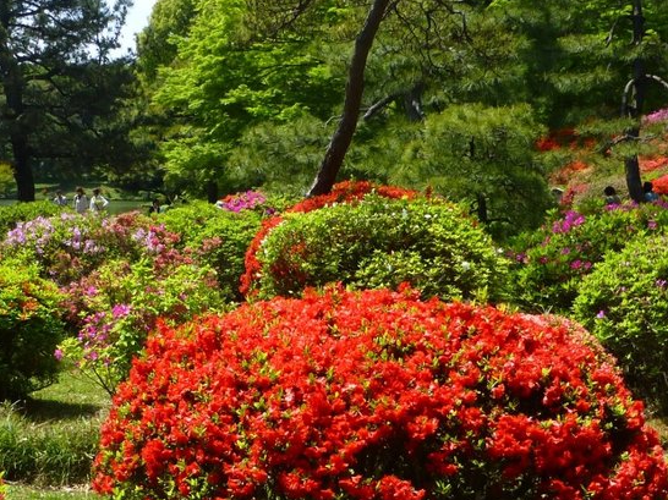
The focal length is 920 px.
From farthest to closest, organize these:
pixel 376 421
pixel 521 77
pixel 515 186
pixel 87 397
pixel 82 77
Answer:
pixel 82 77
pixel 521 77
pixel 515 186
pixel 87 397
pixel 376 421

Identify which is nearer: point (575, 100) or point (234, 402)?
point (234, 402)

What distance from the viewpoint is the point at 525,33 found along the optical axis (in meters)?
19.1

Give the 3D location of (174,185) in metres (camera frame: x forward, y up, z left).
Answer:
(27.90, 1.99, 4.92)

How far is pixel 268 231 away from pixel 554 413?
5.92m

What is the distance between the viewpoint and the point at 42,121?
25530mm

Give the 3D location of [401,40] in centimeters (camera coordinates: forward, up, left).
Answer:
(1463, 324, -103)

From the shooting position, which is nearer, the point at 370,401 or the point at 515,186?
the point at 370,401

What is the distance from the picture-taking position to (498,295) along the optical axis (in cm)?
880

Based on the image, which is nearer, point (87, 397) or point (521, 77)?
point (87, 397)

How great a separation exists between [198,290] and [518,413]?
3.86 metres

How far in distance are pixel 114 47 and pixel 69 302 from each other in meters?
16.9

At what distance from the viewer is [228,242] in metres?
12.3

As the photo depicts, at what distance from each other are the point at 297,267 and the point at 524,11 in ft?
34.0

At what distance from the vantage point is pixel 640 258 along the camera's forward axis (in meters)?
8.02

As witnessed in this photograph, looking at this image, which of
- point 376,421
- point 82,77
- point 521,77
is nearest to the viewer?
point 376,421

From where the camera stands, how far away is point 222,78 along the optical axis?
881 inches

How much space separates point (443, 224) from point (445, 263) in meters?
0.56

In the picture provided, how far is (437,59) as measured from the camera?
48.7 feet

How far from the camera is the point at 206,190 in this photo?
2806 centimetres

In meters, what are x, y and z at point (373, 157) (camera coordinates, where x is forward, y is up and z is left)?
(15.72, 1.56, -0.64)

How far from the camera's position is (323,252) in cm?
887

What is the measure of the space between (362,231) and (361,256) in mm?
246
